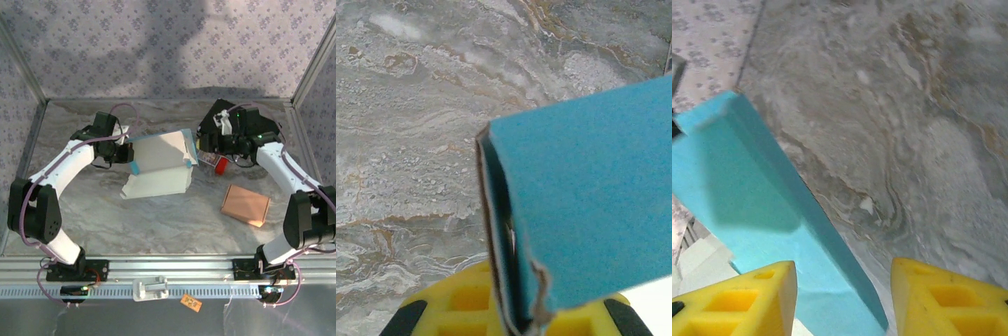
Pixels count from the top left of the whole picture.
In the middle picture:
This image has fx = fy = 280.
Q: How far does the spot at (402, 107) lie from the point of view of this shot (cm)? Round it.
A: About 19 cm.
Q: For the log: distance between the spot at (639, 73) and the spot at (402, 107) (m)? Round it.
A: About 0.22 m, straight-line.
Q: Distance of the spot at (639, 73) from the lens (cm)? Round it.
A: Approximately 27 cm.
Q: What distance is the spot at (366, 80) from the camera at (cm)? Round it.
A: The spot at (366, 80) sits about 19 cm away.
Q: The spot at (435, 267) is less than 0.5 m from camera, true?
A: yep
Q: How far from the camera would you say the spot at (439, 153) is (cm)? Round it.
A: Around 20 cm.
